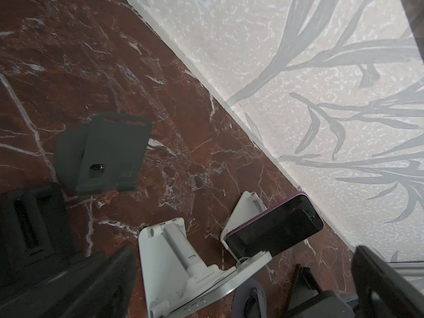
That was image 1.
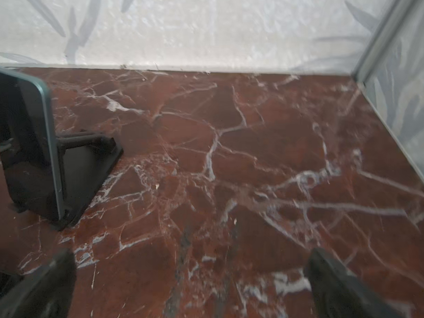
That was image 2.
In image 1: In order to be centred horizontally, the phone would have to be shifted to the left.
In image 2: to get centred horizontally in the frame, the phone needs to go right.
